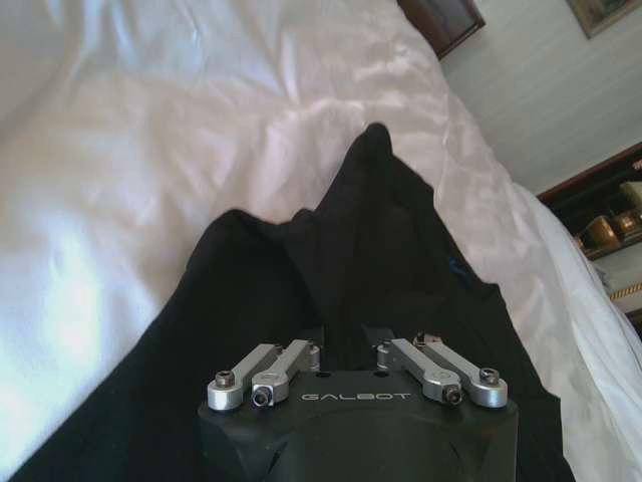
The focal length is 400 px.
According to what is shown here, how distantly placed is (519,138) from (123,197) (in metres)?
3.781

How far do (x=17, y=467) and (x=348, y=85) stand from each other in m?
0.518

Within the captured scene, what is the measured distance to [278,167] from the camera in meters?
0.301

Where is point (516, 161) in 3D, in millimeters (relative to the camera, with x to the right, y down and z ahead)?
(1718, -765, 3501)

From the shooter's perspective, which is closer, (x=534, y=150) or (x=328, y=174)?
(x=328, y=174)

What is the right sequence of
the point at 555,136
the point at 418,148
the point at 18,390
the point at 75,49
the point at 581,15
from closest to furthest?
the point at 18,390 → the point at 75,49 → the point at 418,148 → the point at 581,15 → the point at 555,136

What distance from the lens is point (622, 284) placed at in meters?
2.295

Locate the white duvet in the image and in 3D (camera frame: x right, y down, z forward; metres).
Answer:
(151, 151), at (-0.097, -0.055, 0.224)

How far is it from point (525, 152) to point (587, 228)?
1.244 metres

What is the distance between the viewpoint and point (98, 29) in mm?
231

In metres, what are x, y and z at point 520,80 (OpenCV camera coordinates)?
(1.590, -1.342, 3.166)

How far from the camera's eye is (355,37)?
653mm

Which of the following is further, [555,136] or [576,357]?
[555,136]

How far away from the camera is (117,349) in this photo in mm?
158

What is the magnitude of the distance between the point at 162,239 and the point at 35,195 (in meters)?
0.055

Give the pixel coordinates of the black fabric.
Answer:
[341, 261]

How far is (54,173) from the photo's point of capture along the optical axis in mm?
180

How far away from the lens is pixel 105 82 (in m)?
0.232

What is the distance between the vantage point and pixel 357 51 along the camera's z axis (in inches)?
24.72
